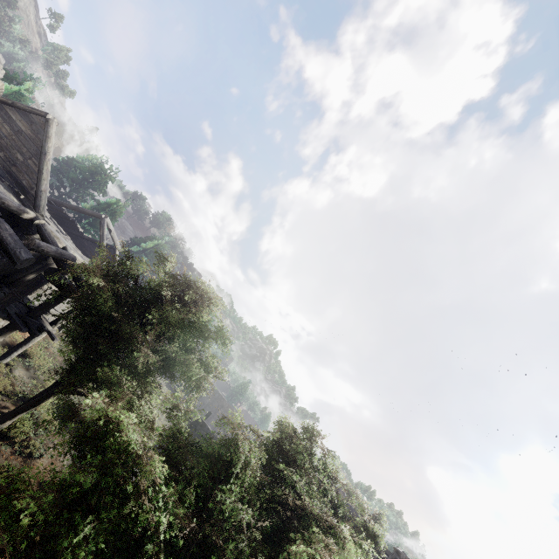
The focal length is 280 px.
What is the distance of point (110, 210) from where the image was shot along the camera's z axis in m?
31.3

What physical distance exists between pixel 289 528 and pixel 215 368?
7.17m

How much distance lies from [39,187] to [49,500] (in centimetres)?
1369

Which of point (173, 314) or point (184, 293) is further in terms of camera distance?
point (184, 293)

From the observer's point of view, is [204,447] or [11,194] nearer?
[204,447]

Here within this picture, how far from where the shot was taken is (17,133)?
507 inches

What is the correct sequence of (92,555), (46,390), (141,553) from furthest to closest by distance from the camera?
1. (46,390)
2. (141,553)
3. (92,555)

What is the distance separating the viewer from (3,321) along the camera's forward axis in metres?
14.9

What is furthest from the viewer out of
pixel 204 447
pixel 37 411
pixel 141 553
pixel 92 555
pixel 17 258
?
pixel 37 411

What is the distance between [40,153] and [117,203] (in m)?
20.6

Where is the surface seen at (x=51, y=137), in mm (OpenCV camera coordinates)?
(-10837, -6760, 13312)

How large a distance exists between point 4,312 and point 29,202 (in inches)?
188

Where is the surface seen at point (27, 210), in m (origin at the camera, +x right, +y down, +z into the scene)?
(-10.29, -2.80, 11.41)

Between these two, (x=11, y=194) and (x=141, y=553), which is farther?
(x=11, y=194)

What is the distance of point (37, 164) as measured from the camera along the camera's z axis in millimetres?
12672

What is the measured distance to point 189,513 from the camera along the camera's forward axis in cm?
498

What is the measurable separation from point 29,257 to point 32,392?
8.05 meters

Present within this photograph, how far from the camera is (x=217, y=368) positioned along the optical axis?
13.3 meters

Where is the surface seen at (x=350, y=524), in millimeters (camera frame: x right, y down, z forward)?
(2515, 8656, 9875)

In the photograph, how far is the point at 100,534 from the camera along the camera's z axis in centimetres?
347

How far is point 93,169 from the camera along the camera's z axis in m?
36.2

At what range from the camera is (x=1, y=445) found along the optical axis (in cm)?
1026

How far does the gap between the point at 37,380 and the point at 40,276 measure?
681cm
